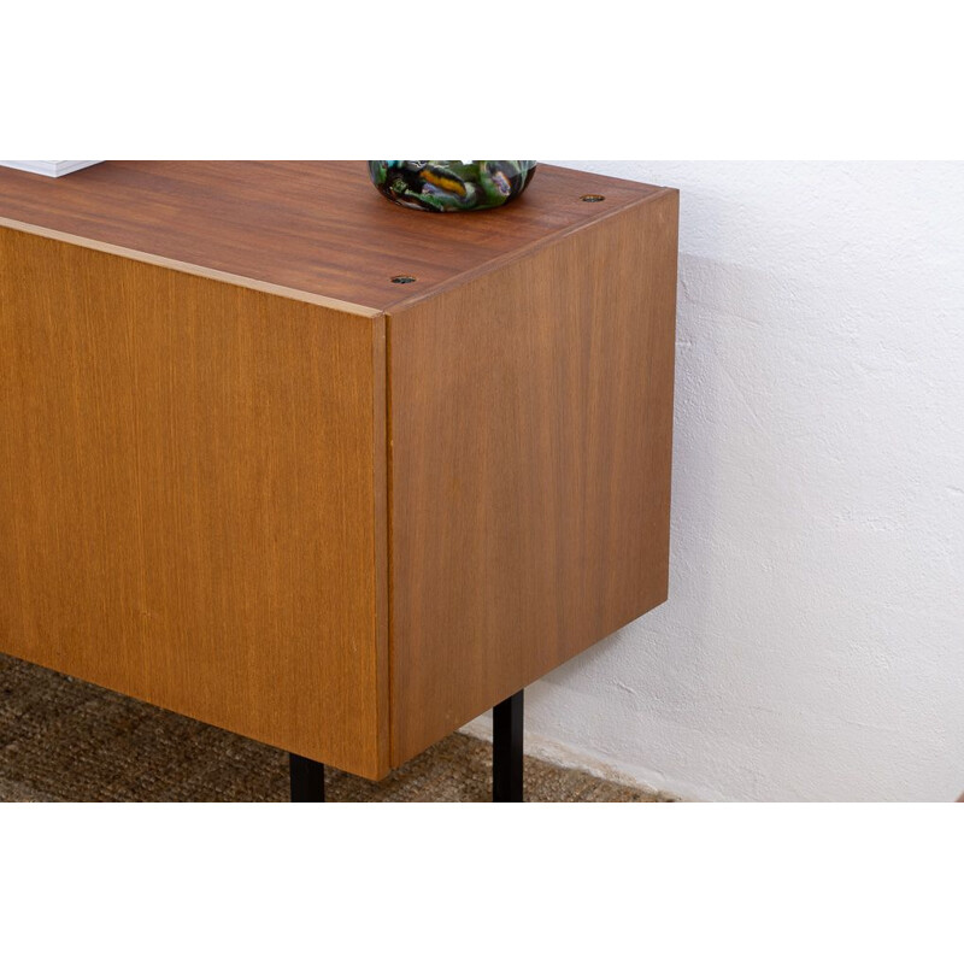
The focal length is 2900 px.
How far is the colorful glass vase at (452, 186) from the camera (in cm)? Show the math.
Opposite edges: (369, 176), (533, 176)
Real span ≈ 15.4 cm
Apparent span = 533 − 369 = 164 px
Distance = focal length × real span / apparent span = 2900 × 15.4 / 164 = 272.3 cm
